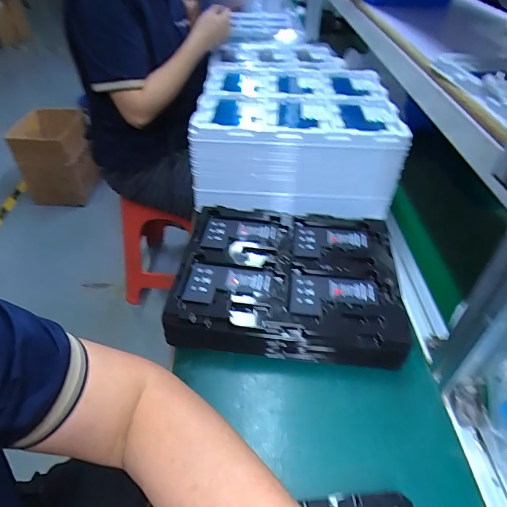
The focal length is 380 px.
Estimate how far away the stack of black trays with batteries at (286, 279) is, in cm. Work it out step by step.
Edge pixels: (164, 304), (409, 327)
Actual size ≈ 32.7 cm
Size in pixels = √((409 - 164)² + (327 - 304)²) = 246 px
Distance from the camera = focal length × actual size / size in pixels = 380 × 32.7 / 246 = 50.5 cm
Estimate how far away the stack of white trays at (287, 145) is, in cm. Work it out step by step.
Edge pixels: (189, 138), (411, 147)
Actual size ≈ 40.5 cm
Size in pixels = √((411 - 189)² + (147 - 138)²) = 222 px
Distance from the camera = focal length × actual size / size in pixels = 380 × 40.5 / 222 = 69.3 cm
